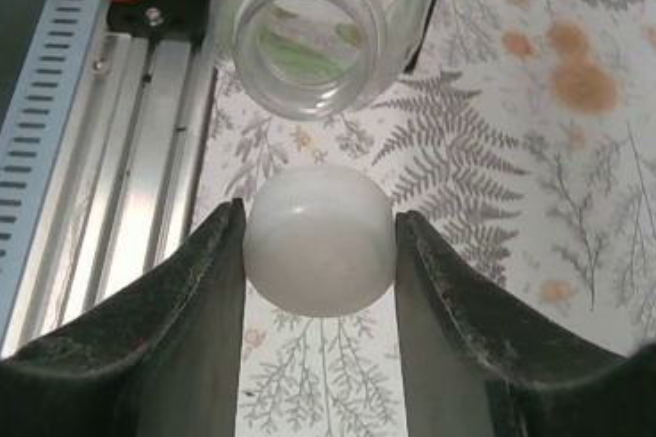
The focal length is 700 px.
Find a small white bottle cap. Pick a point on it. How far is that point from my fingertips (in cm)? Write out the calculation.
Where the fingertips would meet: pixel (323, 225), depth: about 14.9 cm
Small white bottle cap: pixel (321, 227), depth: about 13.2 cm
Forward = object depth - fingertip depth = 13.2 - 14.9 = -1.7 cm
Right of the fingertips: about 0.0 cm
Down from the fingertips: about -0.2 cm
Straight-line distance = sqrt(forward^2 + right^2 + down^2) = sqrt((-1.7)^2 + 0.0^2 + (-0.2)^2) = 1.7 cm
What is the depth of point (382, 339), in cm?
39.4
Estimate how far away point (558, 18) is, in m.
0.521
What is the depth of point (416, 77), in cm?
48.8
